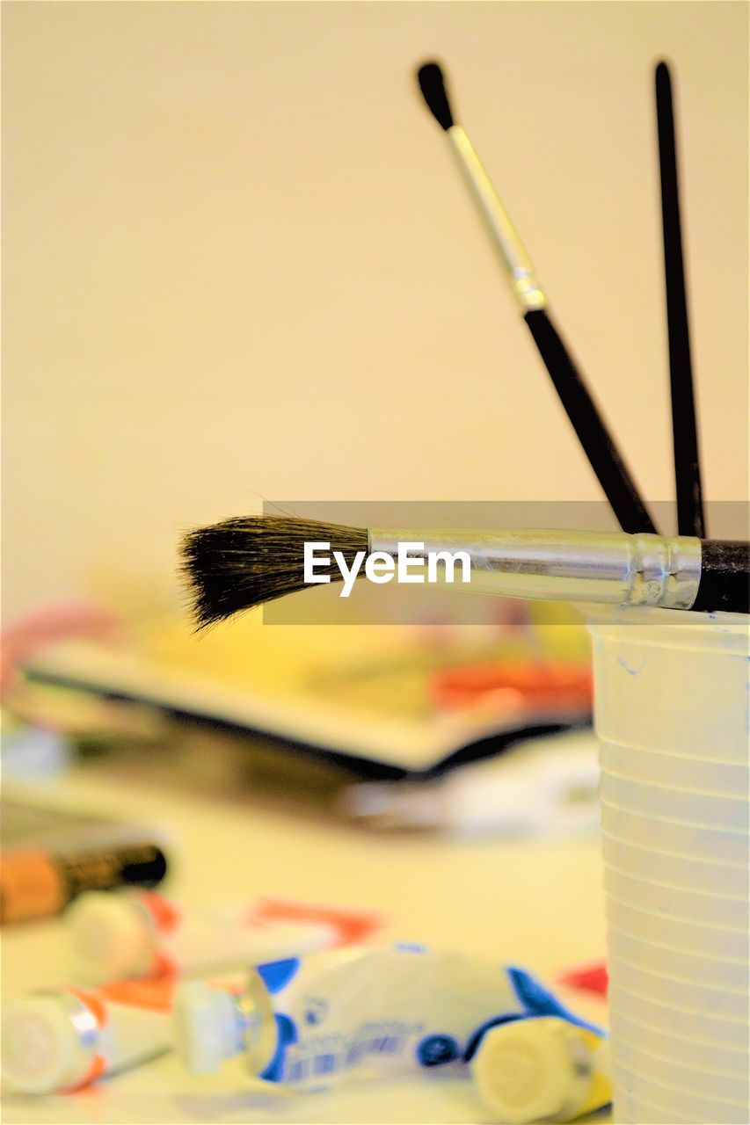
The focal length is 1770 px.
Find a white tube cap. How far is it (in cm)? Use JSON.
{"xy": [109, 936], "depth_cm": 29.8}
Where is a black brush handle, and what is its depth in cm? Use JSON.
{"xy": [679, 322], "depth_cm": 24.6}
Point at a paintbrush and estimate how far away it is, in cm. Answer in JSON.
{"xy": [493, 565], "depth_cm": 21.7}
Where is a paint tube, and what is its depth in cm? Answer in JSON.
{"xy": [196, 934], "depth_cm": 30.6}
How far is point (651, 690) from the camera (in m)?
0.220
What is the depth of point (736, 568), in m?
0.215
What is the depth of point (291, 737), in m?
0.424
